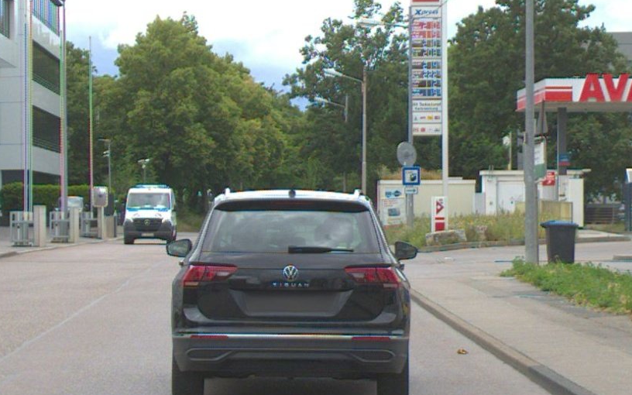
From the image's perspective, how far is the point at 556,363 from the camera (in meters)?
23.7

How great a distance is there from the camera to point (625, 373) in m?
22.2

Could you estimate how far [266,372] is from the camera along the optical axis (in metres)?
19.0

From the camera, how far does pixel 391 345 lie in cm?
1897

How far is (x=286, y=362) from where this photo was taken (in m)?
18.9

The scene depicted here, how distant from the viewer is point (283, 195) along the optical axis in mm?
19525

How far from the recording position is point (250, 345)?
735 inches

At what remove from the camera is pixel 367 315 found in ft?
62.5

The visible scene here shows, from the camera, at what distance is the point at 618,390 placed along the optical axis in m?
20.3
